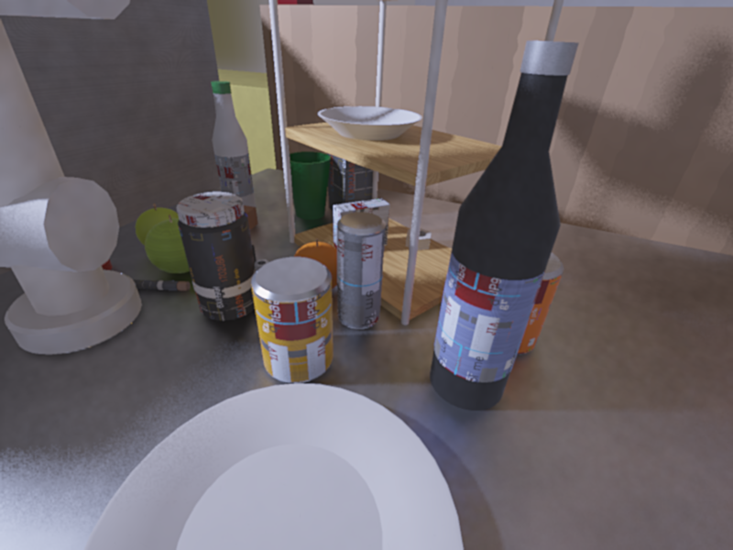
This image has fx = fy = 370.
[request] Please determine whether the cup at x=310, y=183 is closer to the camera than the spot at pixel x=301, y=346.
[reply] Nope.
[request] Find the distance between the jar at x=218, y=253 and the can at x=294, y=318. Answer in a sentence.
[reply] It comes to 13.5 cm.
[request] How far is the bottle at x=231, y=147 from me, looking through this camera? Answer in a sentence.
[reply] I'd say 65.0 cm.
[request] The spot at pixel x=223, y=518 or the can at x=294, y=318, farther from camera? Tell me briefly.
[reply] the can at x=294, y=318
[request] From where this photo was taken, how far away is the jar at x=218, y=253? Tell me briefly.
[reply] Somewhere near 40.2 cm.
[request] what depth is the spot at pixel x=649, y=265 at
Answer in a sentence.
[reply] It's roughly 61.2 cm from the lens.
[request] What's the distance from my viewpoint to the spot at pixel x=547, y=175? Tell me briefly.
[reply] 25.5 cm.
